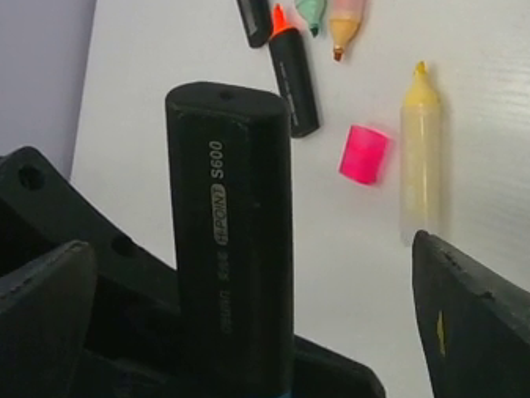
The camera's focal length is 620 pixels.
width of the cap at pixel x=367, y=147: 2.4 cm
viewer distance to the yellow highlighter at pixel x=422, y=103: 33.6 cm
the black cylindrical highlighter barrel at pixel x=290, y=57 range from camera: 42.3 cm
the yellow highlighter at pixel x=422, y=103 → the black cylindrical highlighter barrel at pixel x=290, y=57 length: 11.8 cm
